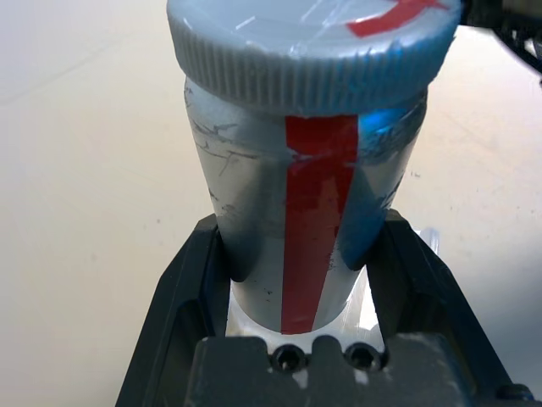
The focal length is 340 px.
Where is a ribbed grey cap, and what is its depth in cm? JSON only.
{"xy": [312, 41], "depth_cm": 5.4}
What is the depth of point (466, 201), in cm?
27.9
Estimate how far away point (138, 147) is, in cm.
31.2
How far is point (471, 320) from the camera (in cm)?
7.3
